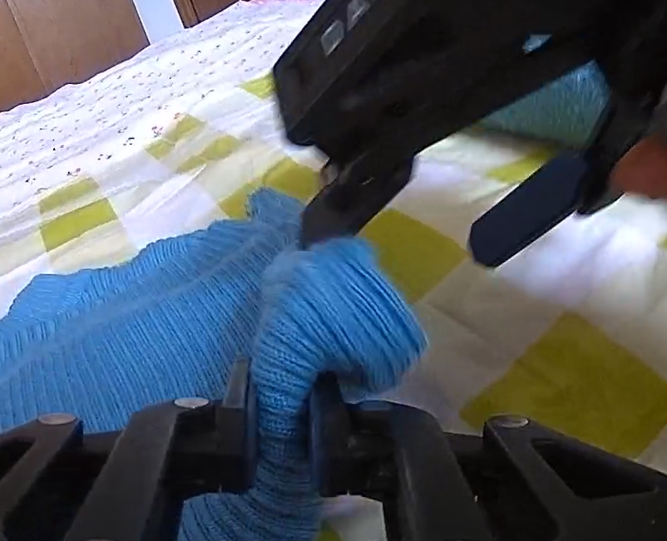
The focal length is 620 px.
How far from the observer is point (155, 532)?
0.225 ft

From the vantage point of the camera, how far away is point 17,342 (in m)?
0.287

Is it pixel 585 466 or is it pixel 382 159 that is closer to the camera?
pixel 585 466

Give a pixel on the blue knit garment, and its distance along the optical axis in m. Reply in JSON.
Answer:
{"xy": [74, 368], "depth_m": 0.232}

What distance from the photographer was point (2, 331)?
11.72 inches

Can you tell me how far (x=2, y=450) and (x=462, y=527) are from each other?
0.065m

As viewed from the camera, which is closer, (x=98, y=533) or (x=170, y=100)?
(x=98, y=533)

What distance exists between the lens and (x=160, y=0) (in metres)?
2.556

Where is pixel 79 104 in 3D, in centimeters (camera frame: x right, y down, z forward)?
(-38.0, -24.8, 85.3)

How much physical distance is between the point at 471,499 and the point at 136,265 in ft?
0.918

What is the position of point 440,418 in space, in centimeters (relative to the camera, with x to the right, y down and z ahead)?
(3.7, 5.1, 20.7)

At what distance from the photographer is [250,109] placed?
532 mm

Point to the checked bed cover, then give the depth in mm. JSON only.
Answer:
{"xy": [565, 385], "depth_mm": 197}

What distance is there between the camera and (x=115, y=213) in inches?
16.40

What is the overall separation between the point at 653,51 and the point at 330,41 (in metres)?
0.067

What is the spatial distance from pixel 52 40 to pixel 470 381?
2214mm

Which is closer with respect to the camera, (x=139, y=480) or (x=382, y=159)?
(x=139, y=480)

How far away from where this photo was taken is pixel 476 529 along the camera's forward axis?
68 mm

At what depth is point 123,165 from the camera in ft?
1.740
